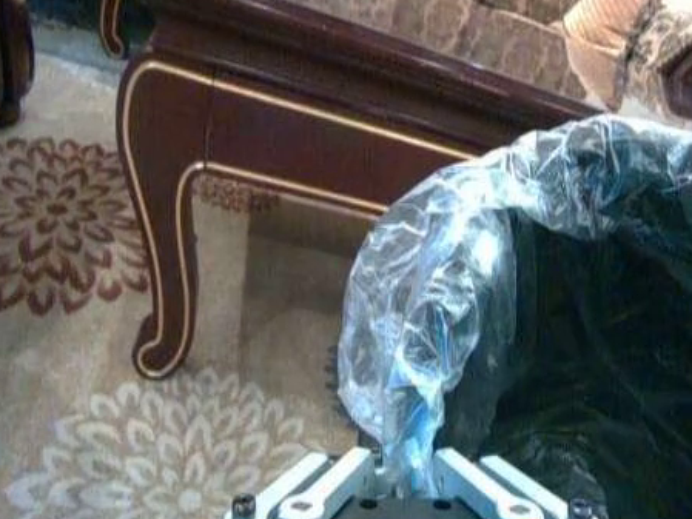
What's the depth of pixel (170, 405) in this frame? (in centimetres) Tell me briefly.
83.0 cm.
Between pixel (681, 159) and pixel (170, 405), how far is it? (in centimetres) Tell me briefly.
Somewhere around 79.0 cm.
Compared with pixel (218, 20), is pixel (455, 267) closer to the camera?
yes
camera to pixel (419, 487) longer than camera to pixel (20, 97)?
no
Which sits closer to the camera, pixel (681, 159) or pixel (245, 103), in this frame? Answer in a sentence.
Pretty sure it's pixel (681, 159).
Tell me how far it is between pixel (20, 97) and pixel (455, 267). (in centimetres) Answer in a sentence.
They're about 144.8 cm apart.
Pixel (218, 20) is how far from pixel (419, 487)? (in centimetres) Tell me briefly.
Roughly 60.0 cm.
